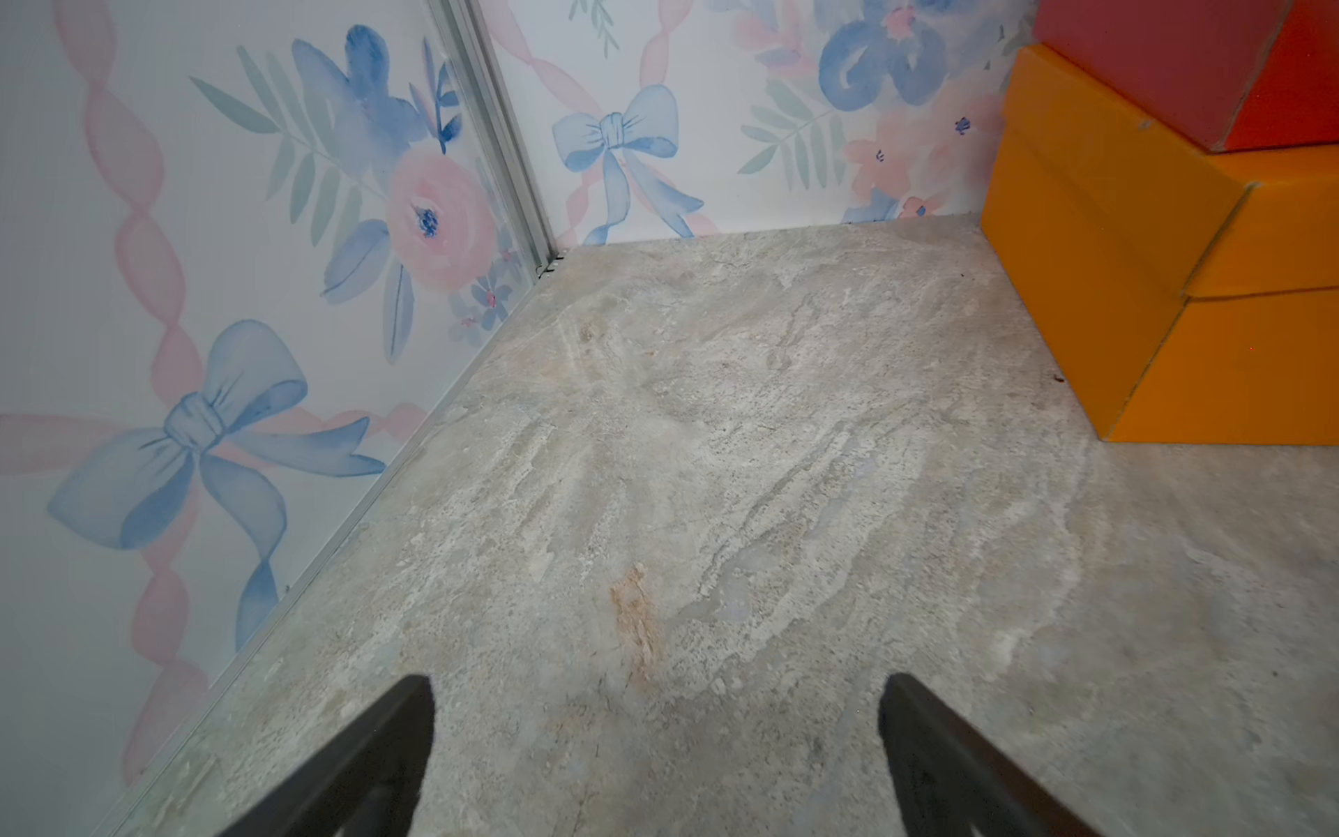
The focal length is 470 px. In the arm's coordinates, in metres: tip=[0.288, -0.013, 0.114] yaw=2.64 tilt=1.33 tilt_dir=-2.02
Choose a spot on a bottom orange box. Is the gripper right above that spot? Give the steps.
Bottom orange box: at (1130, 276)
Where the gripper would land: (716, 821)
Gap right in the picture: about 0.213 m
Gap up in the picture: about 0.166 m
Picture right, in the arm's axes = (cos(yaw), sin(yaw)) = (cos(2.64), sin(2.64)) = (-0.877, 0.481)
Picture up, in the arm's axes = (-sin(yaw), cos(yaw)) = (-0.481, -0.877)
Move = gap right * picture right + gap up * picture up = 0.213 * (-0.877, 0.481) + 0.166 * (-0.481, -0.877) = (-0.267, -0.043) m
Target = tip + move = (0.288, -0.013) + (-0.267, -0.043) = (0.021, -0.056) m
Distance to move = sqrt((-0.267)^2 + (-0.043)^2) = 0.270 m
Lined up (within 0.02 m)? 0.270 >= 0.02, so no
